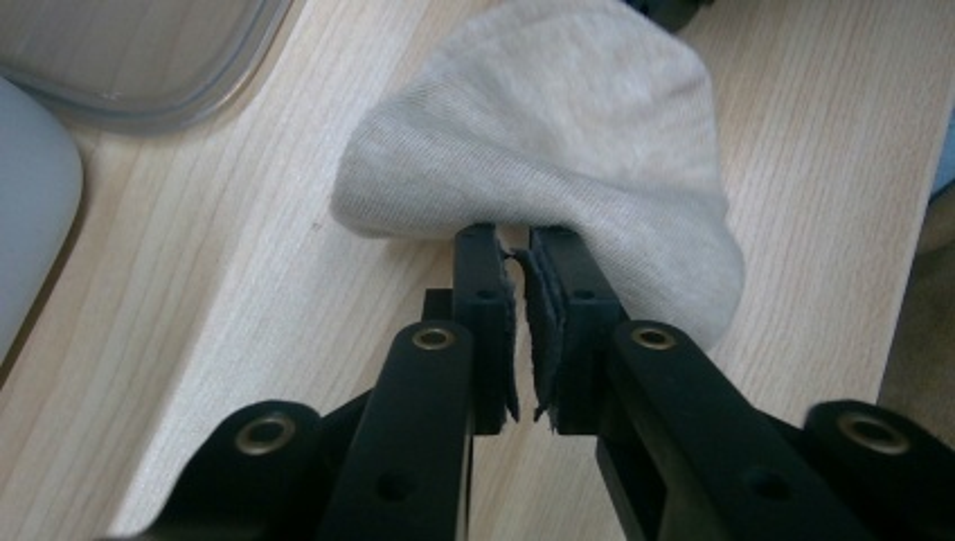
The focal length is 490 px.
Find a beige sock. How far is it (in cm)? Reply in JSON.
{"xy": [552, 147], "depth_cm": 11.5}
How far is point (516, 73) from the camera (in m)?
0.113
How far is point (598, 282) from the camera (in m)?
0.082
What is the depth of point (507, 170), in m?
0.099
